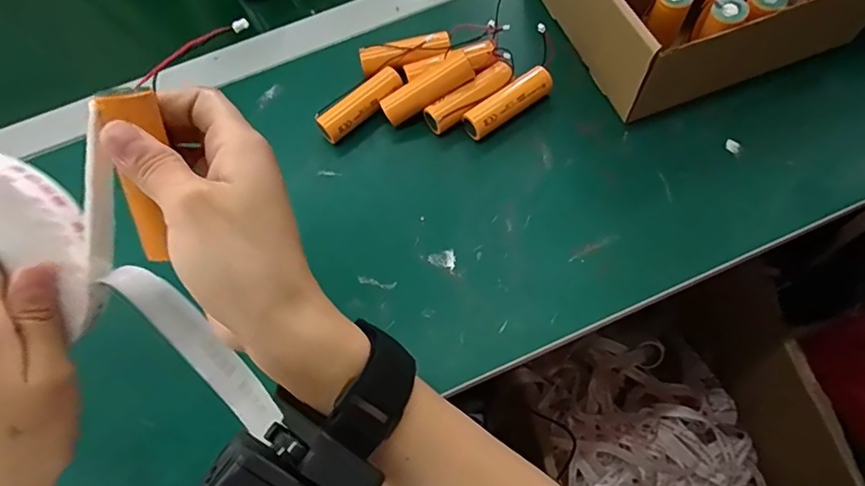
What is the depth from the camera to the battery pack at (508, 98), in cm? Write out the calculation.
Edges: (466, 130), (550, 73)
True span parallel to the image plane ≈ 7.6 cm
Span in pixels = sqrt((550 - 466)^2 + (130 - 73)^2) = 102 px
Focal length ≈ 500 px
Distance = focal length * true span / span in pixels = 500 * 7.6 / 102 = 37.3 cm
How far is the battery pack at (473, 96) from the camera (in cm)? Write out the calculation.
Edges: (427, 125), (511, 68)
True span parallel to the image plane ≈ 7.6 cm
Span in pixels = sqrt((511 - 427)^2 + (125 - 68)^2) = 102 px
Distance = focal length * true span / span in pixels = 500 * 7.6 / 102 = 37.3 cm
